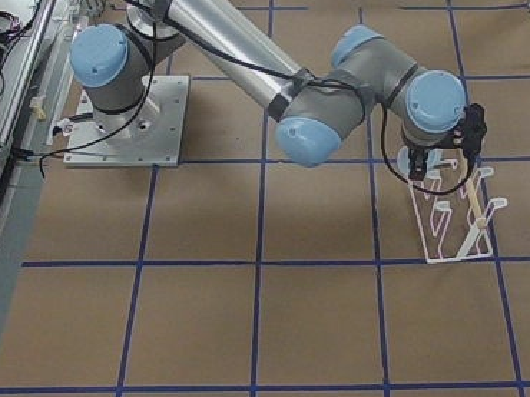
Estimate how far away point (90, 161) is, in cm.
117.4
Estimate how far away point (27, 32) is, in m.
2.291
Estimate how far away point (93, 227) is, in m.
1.099
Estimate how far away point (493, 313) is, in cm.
100.7
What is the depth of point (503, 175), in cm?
115.5
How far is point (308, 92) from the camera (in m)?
0.669
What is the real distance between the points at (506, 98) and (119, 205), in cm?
91.9
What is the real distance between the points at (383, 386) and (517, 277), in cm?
34.3
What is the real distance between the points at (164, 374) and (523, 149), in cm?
88.5
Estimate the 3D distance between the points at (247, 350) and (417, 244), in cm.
39.6
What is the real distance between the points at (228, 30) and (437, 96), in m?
0.280
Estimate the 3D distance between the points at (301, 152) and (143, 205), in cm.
57.3
